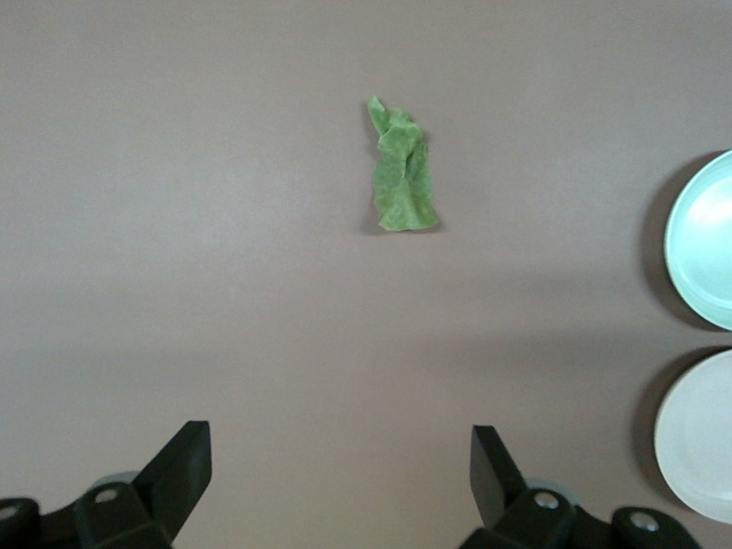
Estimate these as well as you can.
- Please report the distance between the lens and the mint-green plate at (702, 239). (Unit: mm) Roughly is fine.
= 474
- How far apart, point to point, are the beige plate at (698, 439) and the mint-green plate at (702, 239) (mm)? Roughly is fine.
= 224
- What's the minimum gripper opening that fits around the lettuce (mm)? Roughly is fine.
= 55
